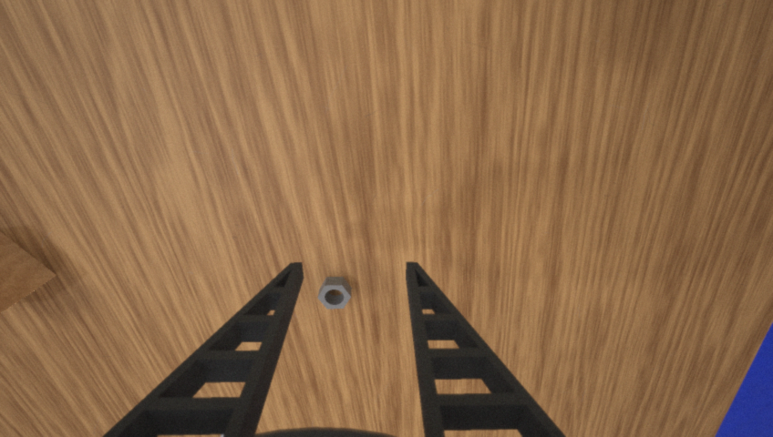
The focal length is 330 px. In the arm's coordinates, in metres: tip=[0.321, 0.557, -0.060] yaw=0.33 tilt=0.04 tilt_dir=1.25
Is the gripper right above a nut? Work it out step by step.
Nut: at (333, 299)
Where the gripper would land: (356, 233)
Error right in the image ≈ -0.014 m
Error up in the image ≈ -0.041 m
Image right, in the arm's axes = (cos(yaw), sin(yaw)) = (cos(0.33), sin(0.33)) = (0.946, 0.324)
Image up, in the arm's axes = (-sin(yaw), cos(yaw)) = (-0.324, 0.946)
Move = error right × image right + error up × image up = -0.014 × (0.946, 0.324) + (-0.041) × (-0.324, 0.946) = (0.000, -0.043) m
Goal = tip + move = (0.321, 0.557) + (0.000, -0.043) = (0.321, 0.514) m
Distance to move = √(0.000² + (-0.043)²) = 0.043 m
Lined up (within 0.02 m)? 0.043 ≥ 0.02, so no
